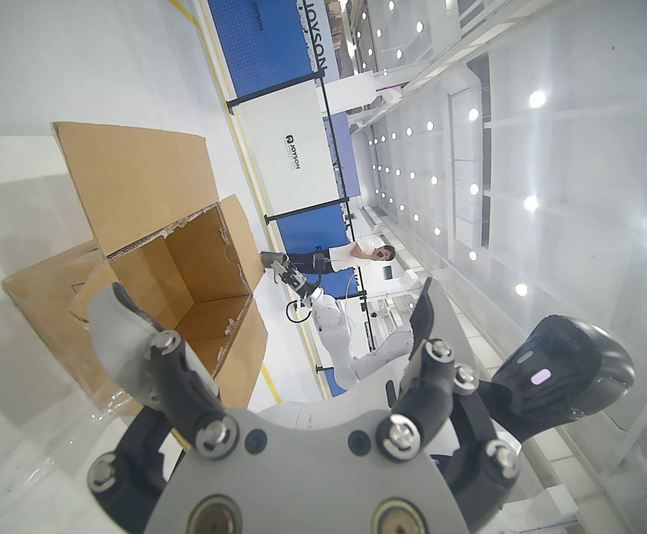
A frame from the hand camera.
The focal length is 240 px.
[request] How far is the white panel @ (299, 156) from me, looking through this camera? Reply in plain English.
[reply] The distance from the camera to the white panel @ (299, 156) is 2.86 meters.
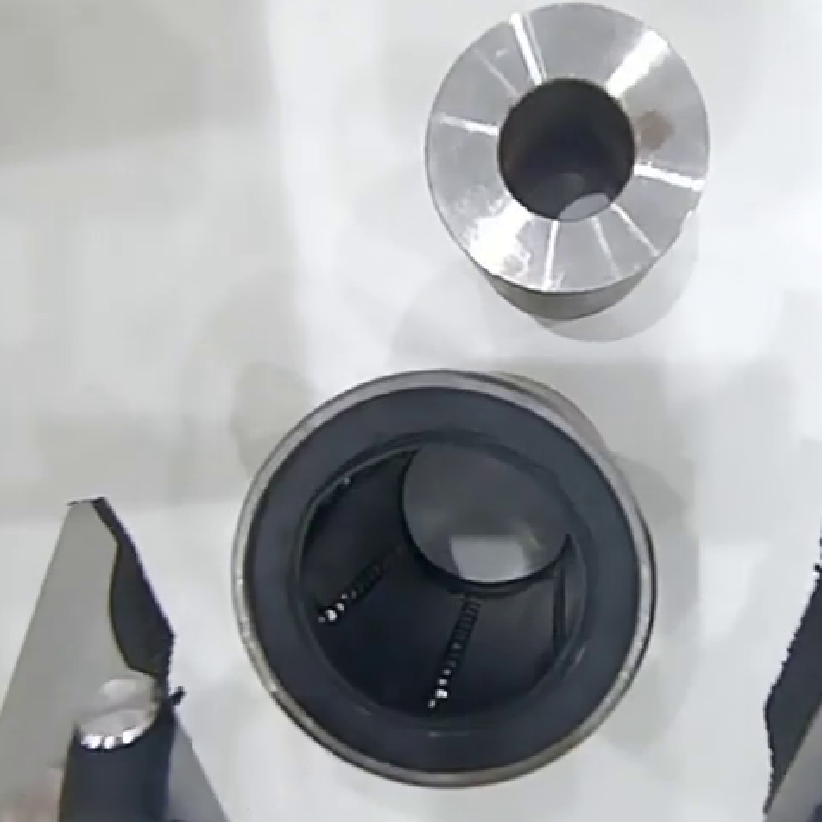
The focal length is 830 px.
[request] How far is the small steel bushing @ (563, 182) from me, looking through this camera? Reply in plain English.
[reply] The distance from the camera to the small steel bushing @ (563, 182) is 0.11 meters.
